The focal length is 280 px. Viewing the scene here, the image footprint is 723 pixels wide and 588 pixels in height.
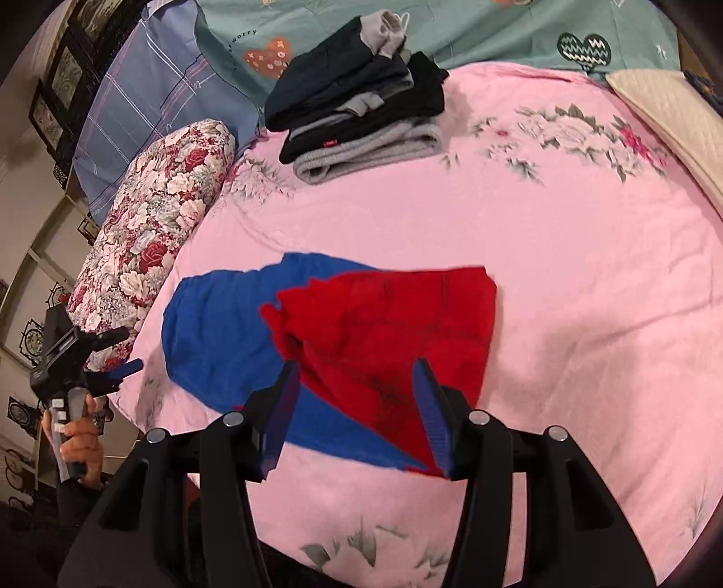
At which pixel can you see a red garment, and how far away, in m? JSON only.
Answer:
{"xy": [388, 334], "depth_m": 0.204}

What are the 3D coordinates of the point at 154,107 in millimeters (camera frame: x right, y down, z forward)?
(-690, -636, 584)

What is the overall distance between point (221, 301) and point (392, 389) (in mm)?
265

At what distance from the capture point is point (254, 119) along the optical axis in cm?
59.0

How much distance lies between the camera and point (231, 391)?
24.9 cm

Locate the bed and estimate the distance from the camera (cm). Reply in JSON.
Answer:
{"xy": [587, 281], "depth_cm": 18.3}

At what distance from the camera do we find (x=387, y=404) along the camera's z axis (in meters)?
0.169

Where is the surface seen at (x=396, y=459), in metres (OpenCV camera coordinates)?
(0.025, 0.107, 0.158)

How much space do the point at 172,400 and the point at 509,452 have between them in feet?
1.250

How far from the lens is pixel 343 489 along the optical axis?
164 millimetres

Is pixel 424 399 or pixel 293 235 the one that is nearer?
pixel 424 399

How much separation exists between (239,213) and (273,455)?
1.746 feet

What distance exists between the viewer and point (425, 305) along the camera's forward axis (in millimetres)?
207

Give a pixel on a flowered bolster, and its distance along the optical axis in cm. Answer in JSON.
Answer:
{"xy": [149, 217], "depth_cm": 50.7}

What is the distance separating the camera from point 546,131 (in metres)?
0.289

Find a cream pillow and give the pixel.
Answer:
(678, 118)

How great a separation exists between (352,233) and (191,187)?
49.2 cm

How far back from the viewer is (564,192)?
239mm

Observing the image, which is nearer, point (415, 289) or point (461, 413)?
point (461, 413)

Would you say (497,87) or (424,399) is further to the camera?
(497,87)

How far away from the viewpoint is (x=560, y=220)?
226 mm
